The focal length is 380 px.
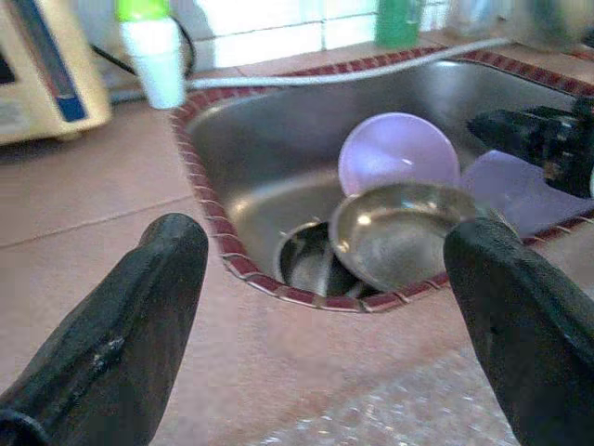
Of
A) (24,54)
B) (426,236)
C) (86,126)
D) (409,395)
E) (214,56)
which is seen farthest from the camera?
(214,56)

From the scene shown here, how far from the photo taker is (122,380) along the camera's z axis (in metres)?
0.059

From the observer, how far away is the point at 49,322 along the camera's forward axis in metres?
0.191

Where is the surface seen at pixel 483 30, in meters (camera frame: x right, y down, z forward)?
(0.267, -0.282, 0.538)

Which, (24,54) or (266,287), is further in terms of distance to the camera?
(24,54)

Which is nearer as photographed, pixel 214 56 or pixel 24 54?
pixel 24 54

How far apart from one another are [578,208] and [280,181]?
1.073 feet

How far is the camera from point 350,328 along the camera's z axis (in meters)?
0.181

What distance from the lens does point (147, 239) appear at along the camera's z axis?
0.085 meters

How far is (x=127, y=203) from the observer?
26.7cm

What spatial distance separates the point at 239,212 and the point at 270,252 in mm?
64

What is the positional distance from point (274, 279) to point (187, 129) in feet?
0.748

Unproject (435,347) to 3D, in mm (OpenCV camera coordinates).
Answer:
(62, 57, 171)

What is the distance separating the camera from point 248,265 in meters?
0.219

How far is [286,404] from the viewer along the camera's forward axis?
0.154m

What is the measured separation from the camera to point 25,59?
269 mm

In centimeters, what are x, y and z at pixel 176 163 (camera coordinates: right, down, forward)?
(-10.3, -5.0, 31.0)

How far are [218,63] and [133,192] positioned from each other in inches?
11.02

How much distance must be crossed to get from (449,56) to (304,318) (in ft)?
1.545

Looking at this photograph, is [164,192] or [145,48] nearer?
[164,192]

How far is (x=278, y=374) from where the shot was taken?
164 millimetres

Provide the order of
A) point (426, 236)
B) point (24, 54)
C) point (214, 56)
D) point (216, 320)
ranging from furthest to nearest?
1. point (214, 56)
2. point (426, 236)
3. point (24, 54)
4. point (216, 320)

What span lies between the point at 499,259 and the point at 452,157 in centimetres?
38.2
